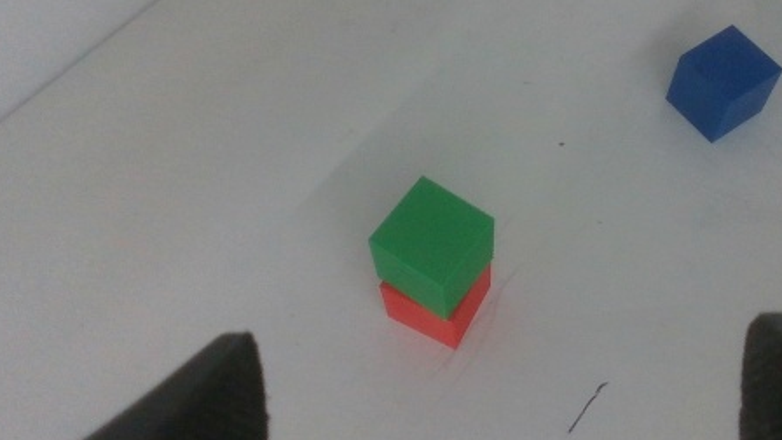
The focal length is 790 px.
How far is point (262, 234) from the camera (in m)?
0.56
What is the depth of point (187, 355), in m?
0.52
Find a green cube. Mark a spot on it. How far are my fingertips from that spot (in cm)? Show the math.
Where the fingertips would meet: at (515, 378), depth ≈ 11.9 cm
Green cube: at (433, 238), depth ≈ 41.9 cm
Ahead = object depth - fingertip depth = 41.9 - 11.9 = 30.0 cm
Right of the fingertips ≈ -3.4 cm
Down from the fingertips ≈ -0.2 cm
Straight-line distance = √(ahead² + right² + down²) = √(30.0² + (-3.4)² + (-0.2)²) = 30.2 cm
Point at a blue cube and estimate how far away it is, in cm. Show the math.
Position in the image: (723, 79)
Opposite edges: (688, 117), (757, 45)
Size in the image = √((757 - 688)² + (117 - 45)²) = 100 px
Real size ≈ 6.9 cm
Depth = focal length × real size / size in the image = 790 × 6.9 / 100 = 54.5 cm
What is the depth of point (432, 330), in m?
0.50
